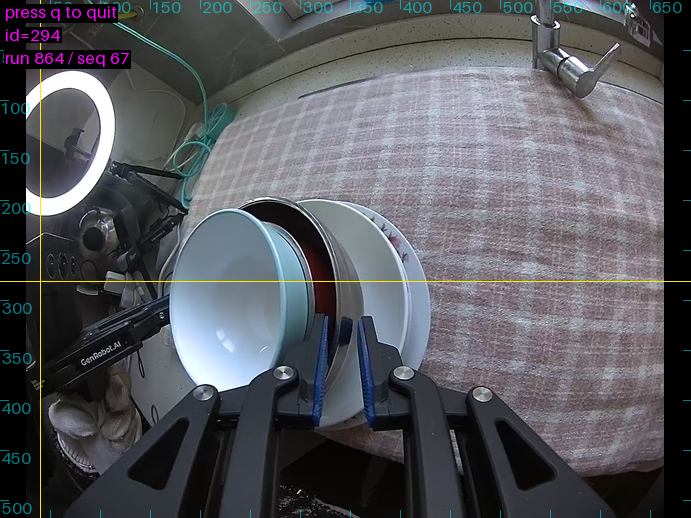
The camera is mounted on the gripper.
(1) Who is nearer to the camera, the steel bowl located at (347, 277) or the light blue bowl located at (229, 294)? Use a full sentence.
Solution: Of the light blue bowl located at (229, 294) and the steel bowl located at (347, 277), the one nearer the lens is the steel bowl.
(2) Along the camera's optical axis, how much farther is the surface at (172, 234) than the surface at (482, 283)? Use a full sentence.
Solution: How much farther the surface at (172, 234) is than the surface at (482, 283) from the camera: 0.308 m.
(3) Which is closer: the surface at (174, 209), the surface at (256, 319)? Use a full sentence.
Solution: Between the surface at (256, 319) and the surface at (174, 209), the nearer to the camera turns out to be the surface at (256, 319).
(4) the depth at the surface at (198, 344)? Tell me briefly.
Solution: The surface at (198, 344) sits 0.144 m from the camera.
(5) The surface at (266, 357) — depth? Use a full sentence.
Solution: The camera sees the surface at (266, 357) at a depth of 0.151 m.
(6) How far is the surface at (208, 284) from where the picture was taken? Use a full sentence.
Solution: From the look of it, the surface at (208, 284) is 0.156 m from the camera.
